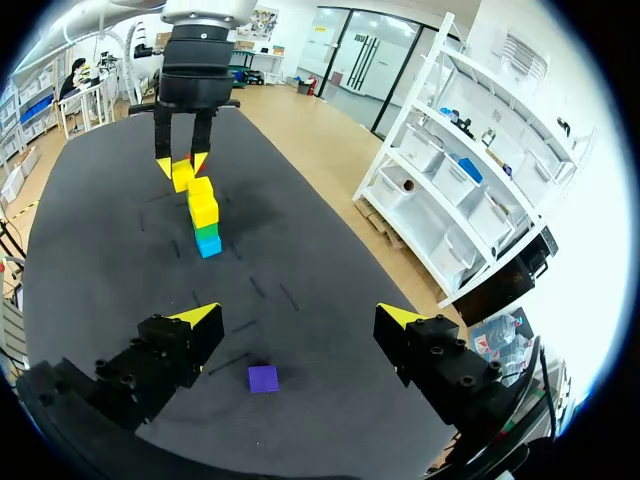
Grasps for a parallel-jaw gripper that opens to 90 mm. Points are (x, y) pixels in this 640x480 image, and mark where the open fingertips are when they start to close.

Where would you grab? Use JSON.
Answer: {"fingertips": [[238, 379], [282, 376]]}

